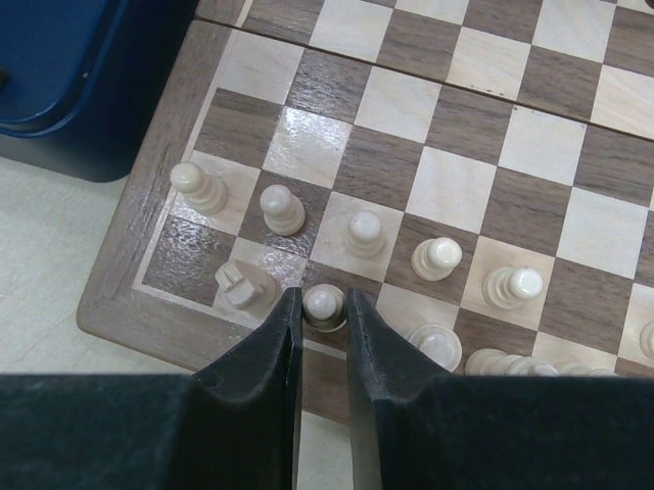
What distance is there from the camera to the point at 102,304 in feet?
0.58

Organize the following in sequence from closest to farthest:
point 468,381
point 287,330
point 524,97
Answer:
1. point 468,381
2. point 287,330
3. point 524,97

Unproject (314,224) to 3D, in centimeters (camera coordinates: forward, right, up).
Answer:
(17.9, -0.5, 0.8)

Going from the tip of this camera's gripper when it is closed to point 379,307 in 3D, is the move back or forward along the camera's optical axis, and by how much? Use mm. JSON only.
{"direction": "forward", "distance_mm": 22}

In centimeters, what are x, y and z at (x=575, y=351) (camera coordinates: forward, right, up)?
(16.5, 9.4, -4.0)

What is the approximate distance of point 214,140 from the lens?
187mm

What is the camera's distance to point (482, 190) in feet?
0.58

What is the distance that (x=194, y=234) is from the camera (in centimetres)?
18.0

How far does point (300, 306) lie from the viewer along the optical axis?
128 millimetres

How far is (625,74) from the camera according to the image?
0.18 meters

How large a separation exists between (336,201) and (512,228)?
0.231 ft

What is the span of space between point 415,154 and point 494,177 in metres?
0.03

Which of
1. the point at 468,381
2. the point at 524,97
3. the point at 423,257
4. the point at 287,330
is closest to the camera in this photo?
the point at 468,381

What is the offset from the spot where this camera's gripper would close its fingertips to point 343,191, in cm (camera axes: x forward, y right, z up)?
(3.1, 0.7, 3.9)

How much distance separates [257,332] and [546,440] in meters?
0.08

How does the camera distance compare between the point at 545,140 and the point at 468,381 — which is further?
the point at 545,140

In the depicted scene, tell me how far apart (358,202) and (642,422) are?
0.497ft

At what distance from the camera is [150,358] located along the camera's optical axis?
19.7 centimetres

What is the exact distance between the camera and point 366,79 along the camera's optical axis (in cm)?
18.9

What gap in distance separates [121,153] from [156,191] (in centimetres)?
2.9

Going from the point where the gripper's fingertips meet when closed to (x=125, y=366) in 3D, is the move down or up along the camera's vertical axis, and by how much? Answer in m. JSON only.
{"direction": "down", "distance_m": 0.037}

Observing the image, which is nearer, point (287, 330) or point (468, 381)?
point (468, 381)

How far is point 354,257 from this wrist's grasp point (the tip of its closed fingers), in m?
0.03

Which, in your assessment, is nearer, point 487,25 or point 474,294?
point 474,294

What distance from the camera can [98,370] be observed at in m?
0.20

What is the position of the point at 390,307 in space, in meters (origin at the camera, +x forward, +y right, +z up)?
(0.171, 0.025, -0.024)

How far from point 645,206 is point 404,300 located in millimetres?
103
